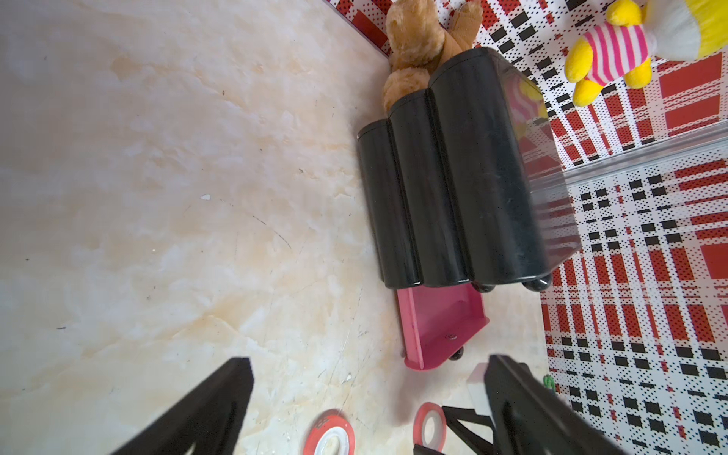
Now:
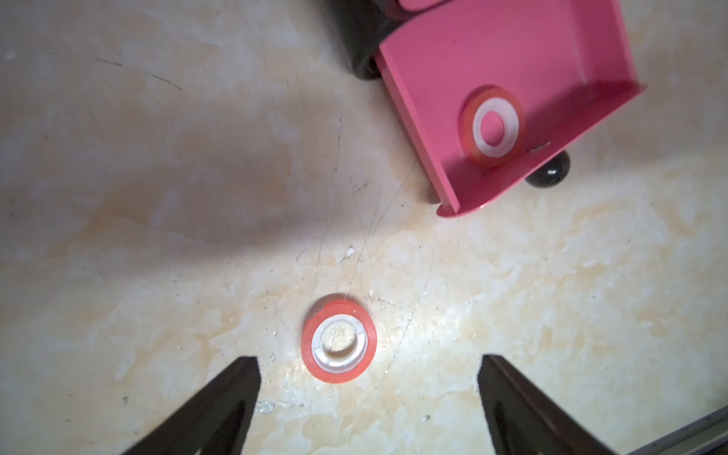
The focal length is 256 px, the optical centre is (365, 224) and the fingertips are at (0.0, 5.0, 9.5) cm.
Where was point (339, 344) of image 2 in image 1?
[326, 453]
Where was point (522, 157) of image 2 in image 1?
[442, 339]
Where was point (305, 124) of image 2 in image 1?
[345, 287]
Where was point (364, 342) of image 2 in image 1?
[344, 454]
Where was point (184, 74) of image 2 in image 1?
[295, 240]
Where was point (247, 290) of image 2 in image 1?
[281, 396]
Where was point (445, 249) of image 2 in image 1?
[396, 386]
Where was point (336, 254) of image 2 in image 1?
[341, 377]
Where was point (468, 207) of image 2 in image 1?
[427, 366]
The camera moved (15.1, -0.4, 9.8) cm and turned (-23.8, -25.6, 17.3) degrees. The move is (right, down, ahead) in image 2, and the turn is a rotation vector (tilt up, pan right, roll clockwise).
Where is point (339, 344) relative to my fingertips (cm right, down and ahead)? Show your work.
Same point in image 1: (326, 453)
Lens distortion: small
Without the rotation = (326, 453) rotated by (23.8, 25.6, -17.3) degrees = (485, 302)
Parallax in x = 485 − 339 = 146 px
Pixels from centre = 485 − 365 = 120 px
Depth = (focal length × move right − pixels from centre × move ahead) ÷ parallax = (256 × 15.1 − 120 × 9.8) ÷ 146 = (3865.6 − 1176) ÷ 146 = 2689.6 ÷ 146 = 18.4 cm
Right of the camera ≈ -1.9 cm
Down from the camera ≈ 8.1 cm
From the fingertips = (right, down, depth) − fingertips = (-1.9, 8.1, 18.4) − (0.0, 5.0, 9.5) = (-1.9, 3.1, 8.9) cm
Would the fingertips close on that exact spot? no
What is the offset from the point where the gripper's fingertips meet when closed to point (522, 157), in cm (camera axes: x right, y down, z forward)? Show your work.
Same point in image 1: (442, 339)
Lens distortion: small
Without the rotation = (442, 339) rotated by (23.8, 25.6, -17.3) degrees = (607, 189)
Parallax in x = 607 − 522 = 85 px
Pixels from centre = 607 − 365 = 242 px
Depth = (focal length × move right − pixels from centre × move ahead) ÷ parallax = (256 × 15.1 − 242 × 9.8) ÷ 85 = (3865.6 − 2371.6) ÷ 85 = 1494 ÷ 85 = 17.6 cm
Right of the camera ≈ 10.8 cm
Down from the camera ≈ -4.3 cm
From the fingertips = (right, down, depth) − fingertips = (10.8, -4.3, 17.6) − (0.0, 5.0, 9.5) = (10.8, -9.3, 8.1) cm
Would the fingertips close on that exact spot? no
